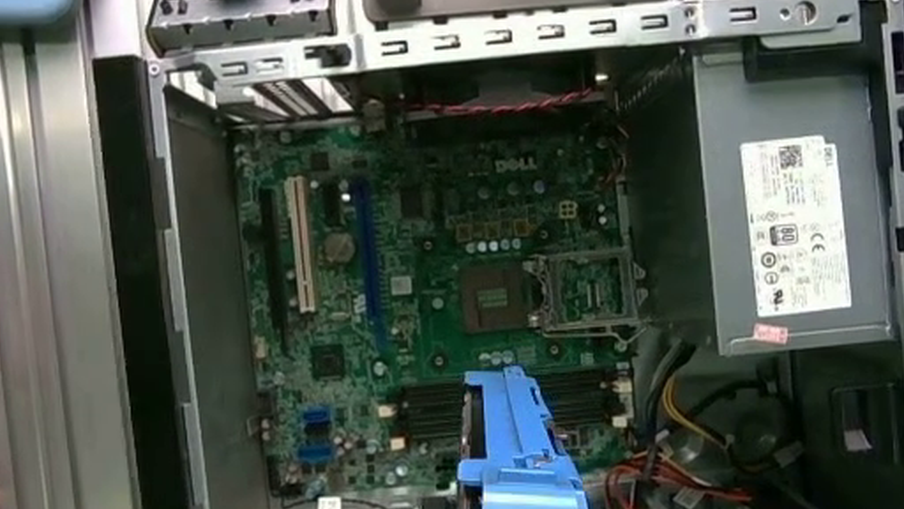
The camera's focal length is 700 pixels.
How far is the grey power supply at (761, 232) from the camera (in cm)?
30.9
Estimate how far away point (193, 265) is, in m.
0.325
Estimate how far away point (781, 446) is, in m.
0.454
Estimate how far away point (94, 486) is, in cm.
47.6
